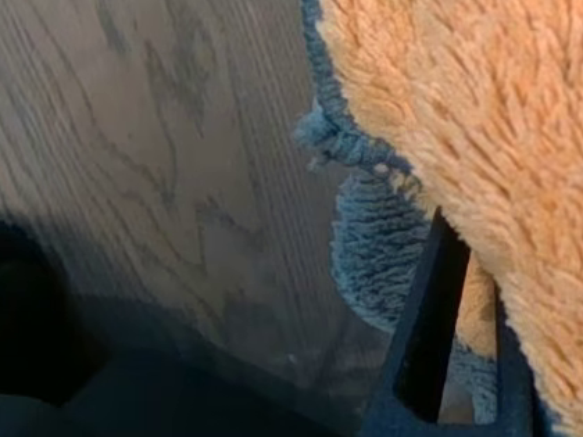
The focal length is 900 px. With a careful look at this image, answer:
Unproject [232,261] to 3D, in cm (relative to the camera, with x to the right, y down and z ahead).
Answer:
(-3.3, 2.5, 56.2)

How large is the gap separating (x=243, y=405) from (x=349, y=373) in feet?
0.285

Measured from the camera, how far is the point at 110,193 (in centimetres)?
55.9

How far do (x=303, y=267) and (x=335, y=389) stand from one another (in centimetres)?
9.4

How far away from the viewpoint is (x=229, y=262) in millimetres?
564

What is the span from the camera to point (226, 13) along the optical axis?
48.0cm

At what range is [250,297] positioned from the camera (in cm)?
57.3

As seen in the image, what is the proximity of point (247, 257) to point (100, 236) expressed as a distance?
3.49 inches

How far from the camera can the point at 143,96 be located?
0.520 meters

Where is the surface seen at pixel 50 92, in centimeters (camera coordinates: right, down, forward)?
(-12.8, -7.1, 53.4)

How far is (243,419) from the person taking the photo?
0.508 meters

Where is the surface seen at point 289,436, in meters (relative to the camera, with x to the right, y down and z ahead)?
(0.001, 0.119, 0.511)

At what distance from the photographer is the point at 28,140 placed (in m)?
0.554

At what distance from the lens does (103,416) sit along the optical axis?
469 mm

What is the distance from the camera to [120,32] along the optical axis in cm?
50.3
